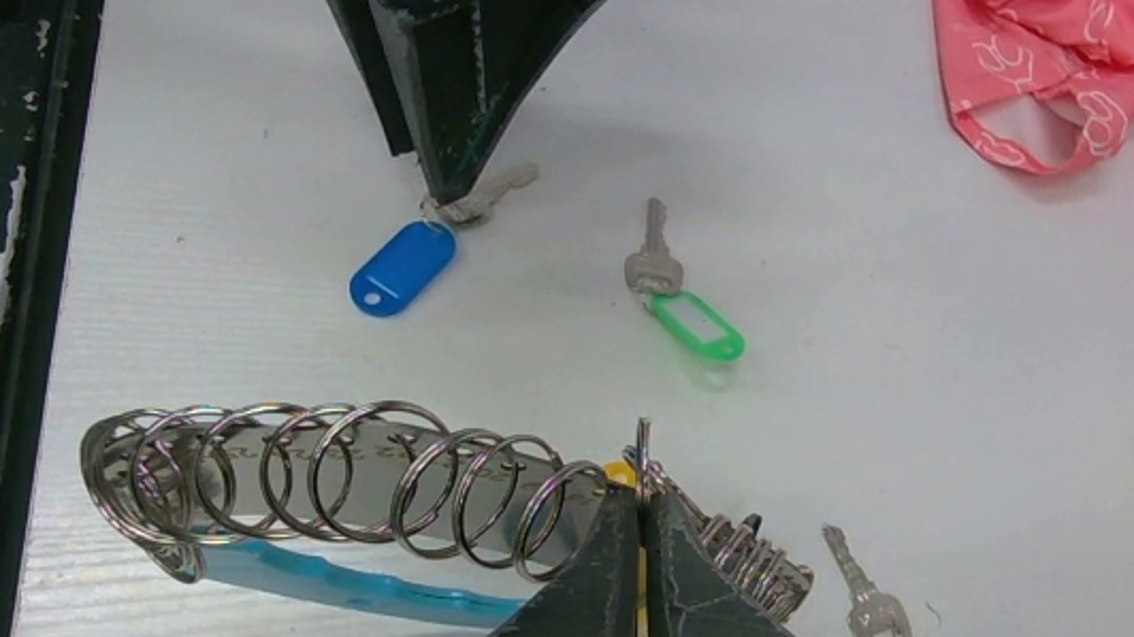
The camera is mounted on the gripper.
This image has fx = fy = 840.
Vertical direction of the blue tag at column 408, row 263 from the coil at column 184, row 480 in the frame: up
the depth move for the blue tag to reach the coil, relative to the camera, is closer
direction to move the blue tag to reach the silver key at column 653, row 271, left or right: right
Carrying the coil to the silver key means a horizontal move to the right in the frame.
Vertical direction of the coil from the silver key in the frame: down
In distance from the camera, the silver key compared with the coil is farther.
